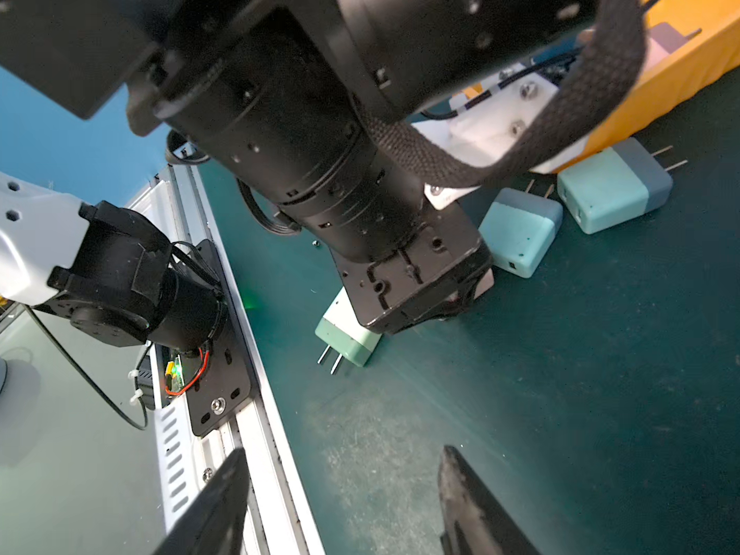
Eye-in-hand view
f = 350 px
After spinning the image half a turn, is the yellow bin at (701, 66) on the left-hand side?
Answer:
yes
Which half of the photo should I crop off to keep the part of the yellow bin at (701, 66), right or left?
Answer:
left
